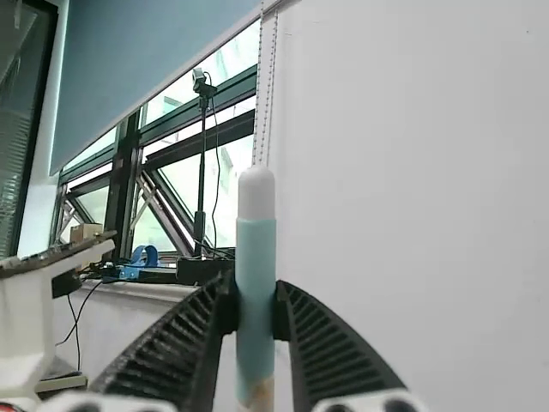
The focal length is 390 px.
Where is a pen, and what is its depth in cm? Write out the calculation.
Position in the image: (255, 249)
Endpoints: (238, 288), (275, 288)
Apparent size = 275 − 238 = 37 px
True size ≈ 1.2 cm
Distance = focal length × true size / apparent size = 390 × 1.2 / 37 = 12.6 cm
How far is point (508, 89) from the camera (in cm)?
42.3
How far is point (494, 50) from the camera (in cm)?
43.8
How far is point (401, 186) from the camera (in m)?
0.495
